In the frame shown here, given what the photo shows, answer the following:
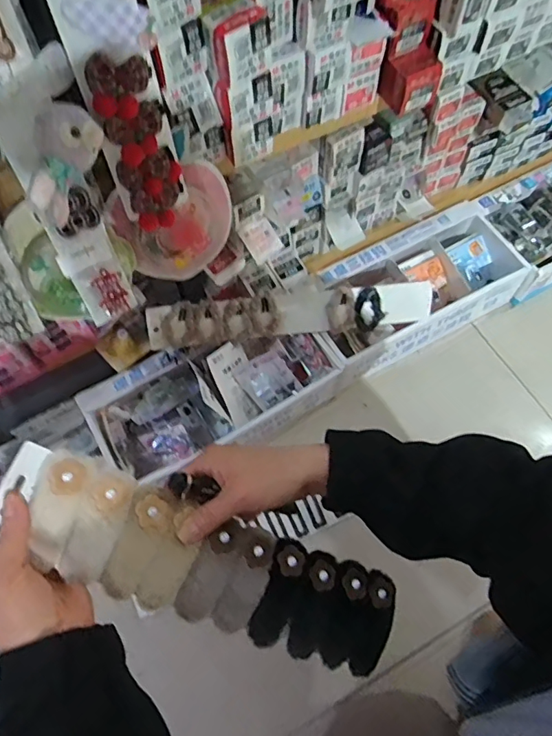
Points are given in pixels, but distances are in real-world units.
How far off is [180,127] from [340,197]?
34.1 centimetres

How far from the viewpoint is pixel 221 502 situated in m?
0.396

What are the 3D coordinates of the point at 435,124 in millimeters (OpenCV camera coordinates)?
(232, -353, 738)

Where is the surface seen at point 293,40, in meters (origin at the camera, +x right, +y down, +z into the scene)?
(0.017, -0.322, 0.499)

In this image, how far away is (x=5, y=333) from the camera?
49.5 cm

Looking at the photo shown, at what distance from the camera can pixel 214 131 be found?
52.1 centimetres

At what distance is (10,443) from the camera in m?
0.813

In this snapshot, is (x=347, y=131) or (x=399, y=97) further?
(x=347, y=131)

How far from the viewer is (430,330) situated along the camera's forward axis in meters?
0.852

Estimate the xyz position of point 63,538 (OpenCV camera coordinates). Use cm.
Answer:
(-15.4, 12.3, 36.3)

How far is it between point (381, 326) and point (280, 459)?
1.524 ft

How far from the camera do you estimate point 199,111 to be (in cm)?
48.5

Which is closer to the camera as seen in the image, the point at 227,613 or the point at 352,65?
the point at 227,613

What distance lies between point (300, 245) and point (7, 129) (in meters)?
0.506

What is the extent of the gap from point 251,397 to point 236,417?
4.7 centimetres

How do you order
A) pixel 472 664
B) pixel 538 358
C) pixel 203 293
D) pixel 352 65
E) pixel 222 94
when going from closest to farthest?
pixel 472 664
pixel 222 94
pixel 352 65
pixel 203 293
pixel 538 358

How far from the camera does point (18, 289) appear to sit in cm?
47.3

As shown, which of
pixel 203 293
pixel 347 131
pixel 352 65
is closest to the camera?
pixel 352 65

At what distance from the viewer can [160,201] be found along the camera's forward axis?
47.4 centimetres

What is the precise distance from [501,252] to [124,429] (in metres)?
0.704

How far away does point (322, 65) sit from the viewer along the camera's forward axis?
0.503 meters

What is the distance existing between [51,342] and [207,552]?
0.471 metres
